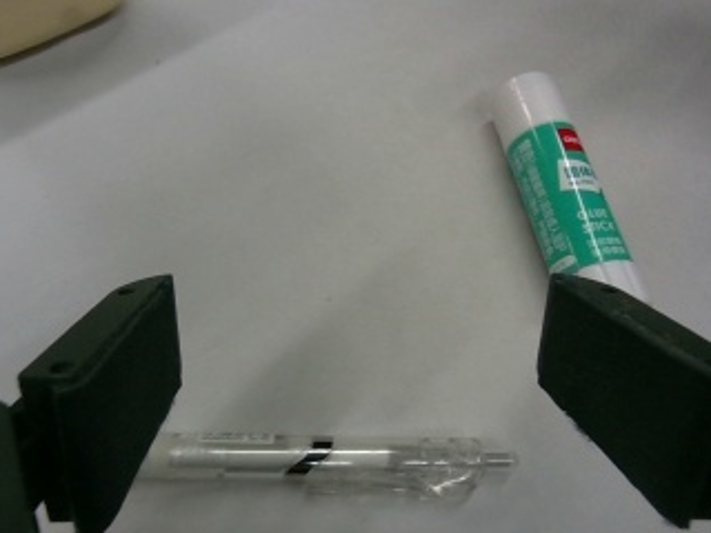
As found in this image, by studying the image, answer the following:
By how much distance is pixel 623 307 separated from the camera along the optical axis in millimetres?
84

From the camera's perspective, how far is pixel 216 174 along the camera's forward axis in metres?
0.176

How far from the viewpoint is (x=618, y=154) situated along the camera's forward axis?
0.216 metres

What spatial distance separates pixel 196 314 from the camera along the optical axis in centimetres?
15.1

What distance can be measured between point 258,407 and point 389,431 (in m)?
0.040

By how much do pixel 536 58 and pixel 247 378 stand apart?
201 millimetres

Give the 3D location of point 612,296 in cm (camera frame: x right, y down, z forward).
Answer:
(4.5, 0.5, 8.9)

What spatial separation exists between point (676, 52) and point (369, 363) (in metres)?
0.234

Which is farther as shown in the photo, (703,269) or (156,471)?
(703,269)

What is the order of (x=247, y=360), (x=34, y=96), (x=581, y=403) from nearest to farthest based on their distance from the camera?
(x=581, y=403) < (x=247, y=360) < (x=34, y=96)

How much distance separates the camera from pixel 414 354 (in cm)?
15.8

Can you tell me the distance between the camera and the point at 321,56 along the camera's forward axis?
21.3 cm

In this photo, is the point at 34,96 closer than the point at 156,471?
No

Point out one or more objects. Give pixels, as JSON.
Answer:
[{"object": "clear pen", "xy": [329, 469]}]

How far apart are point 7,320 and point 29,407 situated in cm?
10.3

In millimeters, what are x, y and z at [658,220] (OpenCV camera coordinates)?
(121, -18, 202)

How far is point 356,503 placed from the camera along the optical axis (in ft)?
0.442

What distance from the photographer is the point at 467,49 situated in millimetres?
231
